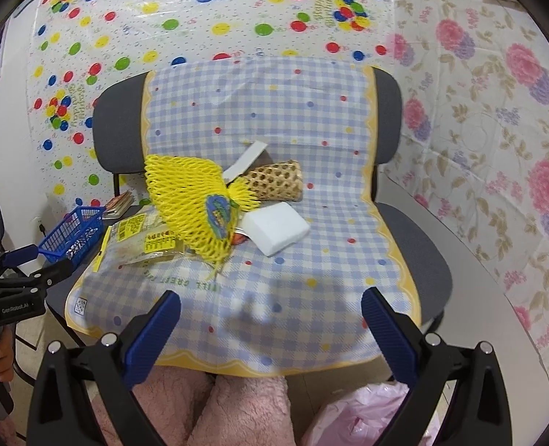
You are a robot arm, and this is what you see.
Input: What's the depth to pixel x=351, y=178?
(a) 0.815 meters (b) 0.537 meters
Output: b
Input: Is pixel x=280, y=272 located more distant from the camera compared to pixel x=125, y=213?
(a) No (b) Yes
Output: a
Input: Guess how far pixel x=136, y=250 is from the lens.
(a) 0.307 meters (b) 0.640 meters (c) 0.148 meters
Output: a
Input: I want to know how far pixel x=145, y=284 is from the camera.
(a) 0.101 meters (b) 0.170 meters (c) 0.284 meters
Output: c
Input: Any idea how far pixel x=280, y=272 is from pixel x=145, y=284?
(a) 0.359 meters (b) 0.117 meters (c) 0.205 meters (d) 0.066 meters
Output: c
